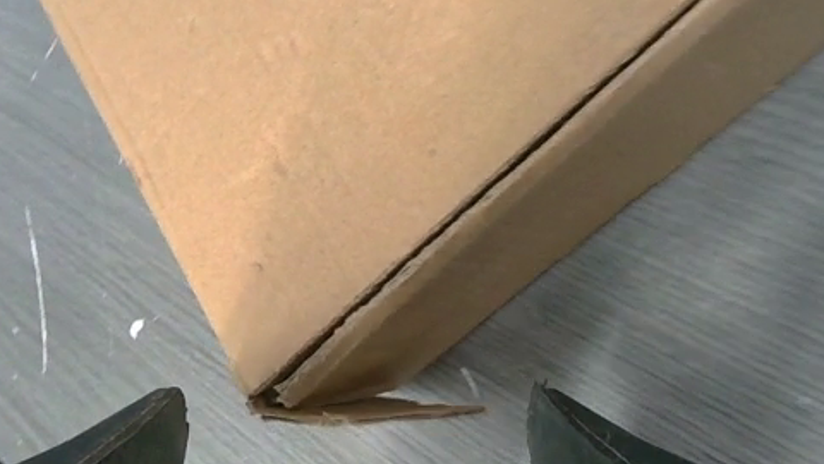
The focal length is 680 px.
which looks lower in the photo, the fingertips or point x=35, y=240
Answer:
the fingertips
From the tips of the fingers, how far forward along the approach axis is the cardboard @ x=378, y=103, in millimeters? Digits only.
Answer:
38
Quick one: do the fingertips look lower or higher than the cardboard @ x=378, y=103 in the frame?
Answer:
lower
